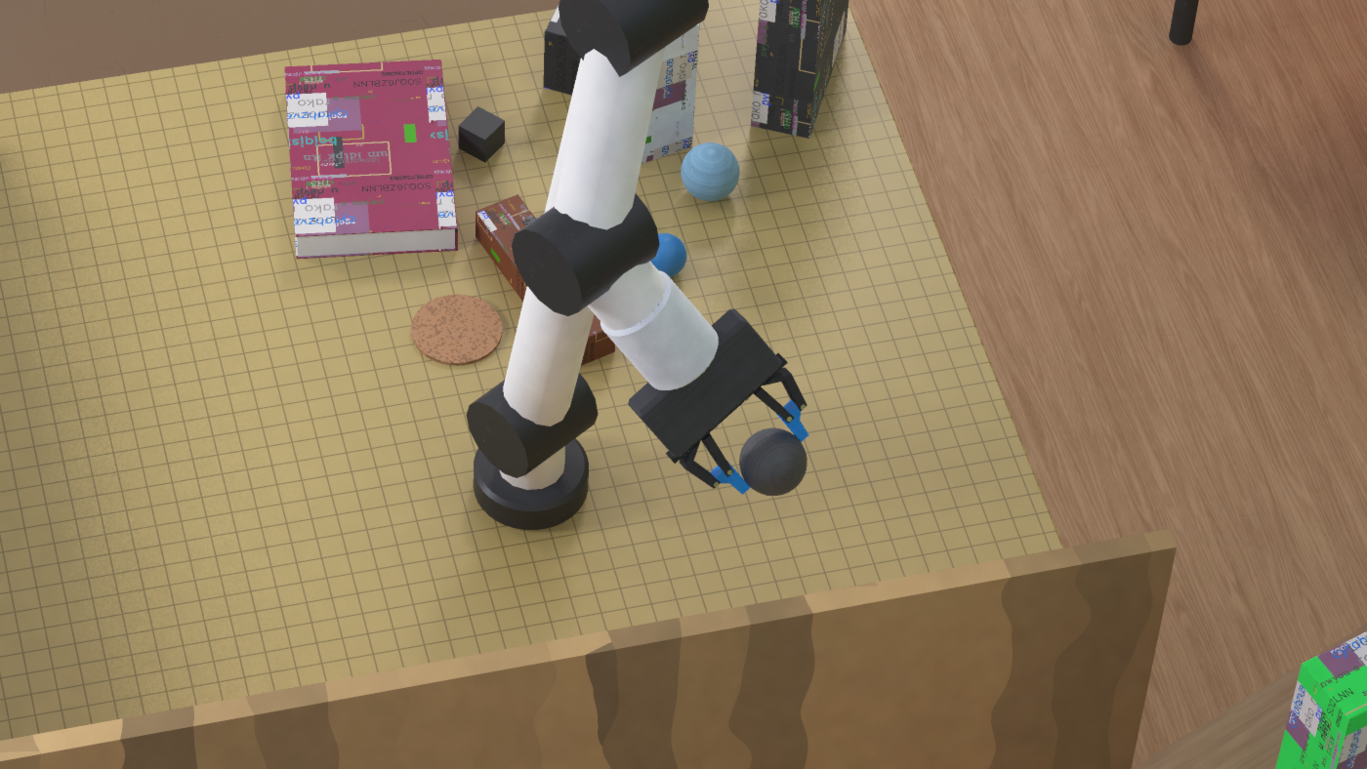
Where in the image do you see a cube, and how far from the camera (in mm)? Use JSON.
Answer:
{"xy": [481, 134], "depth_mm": 4197}

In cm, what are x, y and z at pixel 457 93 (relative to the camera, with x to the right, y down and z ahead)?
(-22.3, -28.8, 427.6)

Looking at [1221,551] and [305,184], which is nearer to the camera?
[305,184]

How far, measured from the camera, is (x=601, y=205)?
340.7 cm

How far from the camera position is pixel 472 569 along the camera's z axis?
3.89 m

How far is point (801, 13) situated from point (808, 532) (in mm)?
525

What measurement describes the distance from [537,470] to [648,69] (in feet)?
2.02

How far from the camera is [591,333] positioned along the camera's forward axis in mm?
4030

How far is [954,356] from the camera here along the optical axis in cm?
408.0

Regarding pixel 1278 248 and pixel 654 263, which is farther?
pixel 1278 248

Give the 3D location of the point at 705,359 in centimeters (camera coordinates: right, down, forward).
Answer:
(1.8, -2.0, 350.1)

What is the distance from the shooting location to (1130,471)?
4.81 m

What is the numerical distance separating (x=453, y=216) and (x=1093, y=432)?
101.0 centimetres

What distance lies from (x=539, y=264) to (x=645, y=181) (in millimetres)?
791

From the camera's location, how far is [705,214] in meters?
4.18

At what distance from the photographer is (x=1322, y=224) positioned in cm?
506.3

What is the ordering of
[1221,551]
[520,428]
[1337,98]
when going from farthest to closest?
[1337,98] → [1221,551] → [520,428]

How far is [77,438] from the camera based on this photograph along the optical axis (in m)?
3.97
